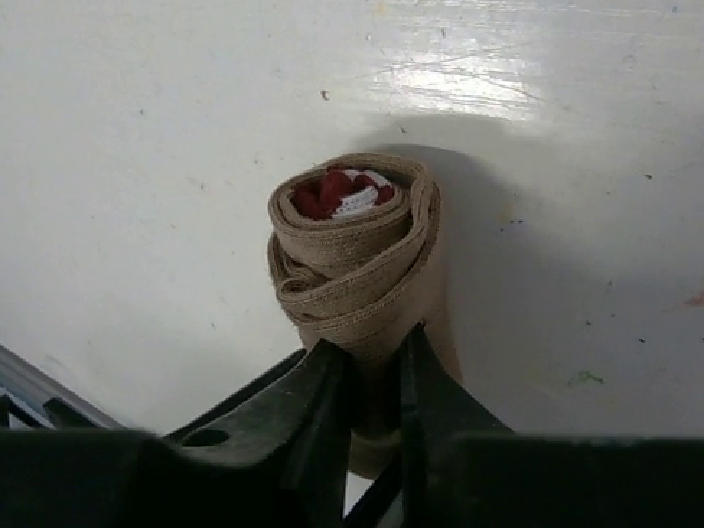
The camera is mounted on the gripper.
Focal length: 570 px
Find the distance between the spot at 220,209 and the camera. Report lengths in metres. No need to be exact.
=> I'd say 0.21 metres.
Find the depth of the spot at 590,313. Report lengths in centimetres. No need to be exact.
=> About 14 centimetres from the camera.
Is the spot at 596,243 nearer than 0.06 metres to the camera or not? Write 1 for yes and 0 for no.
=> 0
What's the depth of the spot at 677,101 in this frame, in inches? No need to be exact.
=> Approximately 4 inches.
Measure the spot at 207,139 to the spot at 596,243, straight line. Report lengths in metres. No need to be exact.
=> Just about 0.13 metres.
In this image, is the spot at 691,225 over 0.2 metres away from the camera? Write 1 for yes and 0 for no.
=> 0
